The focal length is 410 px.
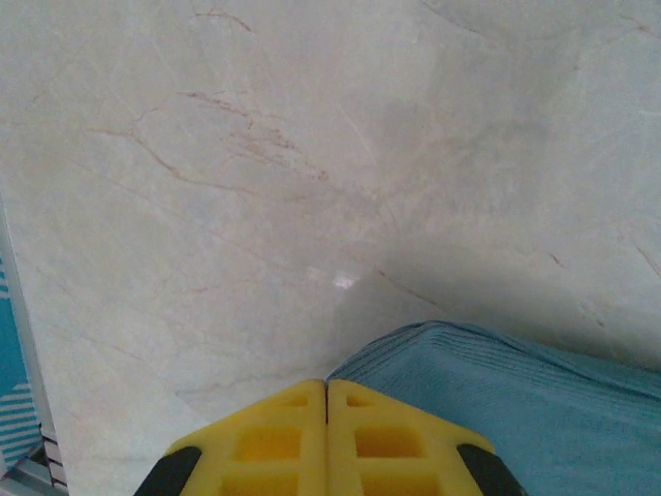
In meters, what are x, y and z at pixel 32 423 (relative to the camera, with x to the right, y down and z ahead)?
(-0.220, 0.131, 0.302)

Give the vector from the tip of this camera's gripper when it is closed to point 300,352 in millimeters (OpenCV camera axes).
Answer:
(-11, 9, 80)

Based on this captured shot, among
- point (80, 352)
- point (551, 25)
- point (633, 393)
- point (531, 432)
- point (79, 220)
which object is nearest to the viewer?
point (551, 25)

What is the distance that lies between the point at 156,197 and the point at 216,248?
0.100ft

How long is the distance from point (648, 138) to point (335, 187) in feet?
0.28

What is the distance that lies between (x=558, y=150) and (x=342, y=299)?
86 mm

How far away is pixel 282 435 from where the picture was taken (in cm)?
7.1

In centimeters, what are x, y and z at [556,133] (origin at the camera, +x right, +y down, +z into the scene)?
(6.3, -3.1, 10.9)

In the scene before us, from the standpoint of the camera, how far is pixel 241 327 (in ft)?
0.58

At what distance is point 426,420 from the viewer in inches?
2.79

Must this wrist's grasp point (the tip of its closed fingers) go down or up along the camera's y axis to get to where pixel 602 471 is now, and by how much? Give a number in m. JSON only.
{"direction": "down", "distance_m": 0.047}

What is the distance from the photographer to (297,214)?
143mm

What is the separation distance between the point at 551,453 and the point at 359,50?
0.518 feet

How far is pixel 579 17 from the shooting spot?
97 millimetres

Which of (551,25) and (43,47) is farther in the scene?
(43,47)

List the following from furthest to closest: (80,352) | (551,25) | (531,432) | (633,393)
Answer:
(80,352)
(531,432)
(633,393)
(551,25)

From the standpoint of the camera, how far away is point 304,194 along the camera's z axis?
13.9 centimetres

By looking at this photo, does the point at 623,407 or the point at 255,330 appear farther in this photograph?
the point at 255,330

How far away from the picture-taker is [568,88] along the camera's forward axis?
0.341 ft

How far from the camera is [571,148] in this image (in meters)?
0.11

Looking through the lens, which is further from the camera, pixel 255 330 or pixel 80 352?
pixel 80 352

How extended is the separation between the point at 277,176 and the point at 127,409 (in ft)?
0.59

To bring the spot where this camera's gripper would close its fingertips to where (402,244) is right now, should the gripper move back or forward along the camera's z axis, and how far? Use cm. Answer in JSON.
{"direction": "forward", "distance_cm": 4.4}

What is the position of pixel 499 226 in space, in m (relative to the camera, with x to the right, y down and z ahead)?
(0.054, -0.007, 0.125)

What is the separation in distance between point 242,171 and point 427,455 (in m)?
0.11

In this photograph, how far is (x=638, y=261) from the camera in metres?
0.12

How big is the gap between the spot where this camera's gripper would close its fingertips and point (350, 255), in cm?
6.2
